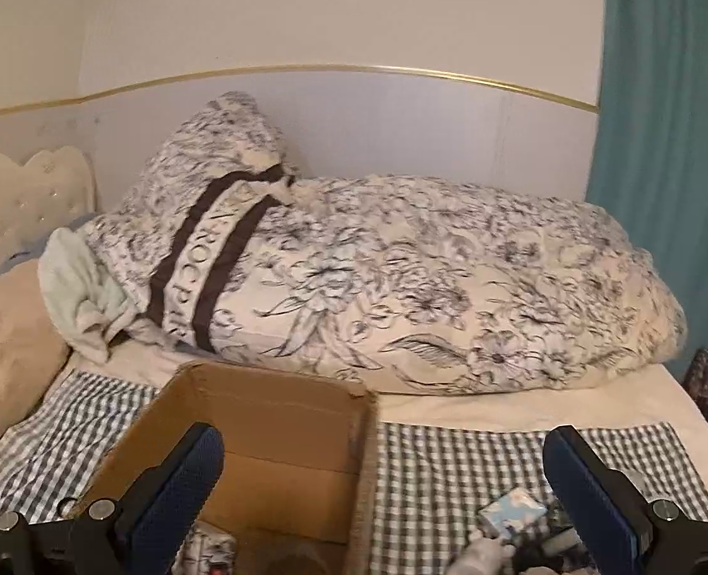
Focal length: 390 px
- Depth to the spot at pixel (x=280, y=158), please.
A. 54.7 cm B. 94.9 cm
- B
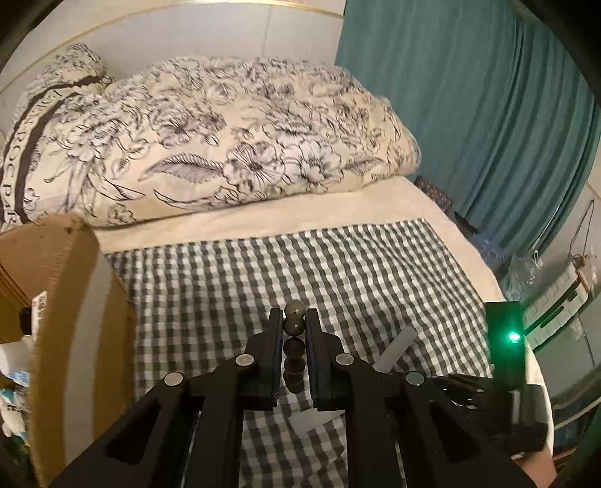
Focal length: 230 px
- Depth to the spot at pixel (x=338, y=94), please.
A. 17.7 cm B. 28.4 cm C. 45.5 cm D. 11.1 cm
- C
